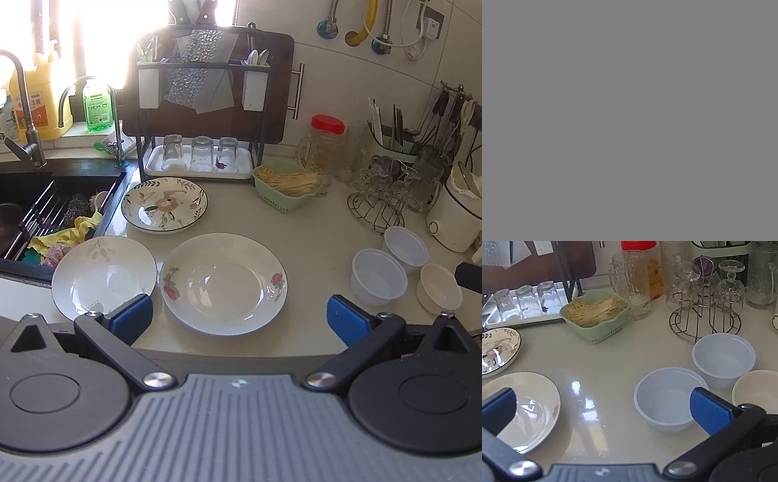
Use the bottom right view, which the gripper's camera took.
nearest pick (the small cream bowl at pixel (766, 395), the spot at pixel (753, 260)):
the small cream bowl at pixel (766, 395)
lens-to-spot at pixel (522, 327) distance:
69.3 cm
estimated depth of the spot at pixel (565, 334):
64.7 cm
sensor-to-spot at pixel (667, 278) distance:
68.1 cm
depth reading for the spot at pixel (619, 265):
60.7 cm
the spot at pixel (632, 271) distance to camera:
60.3 cm
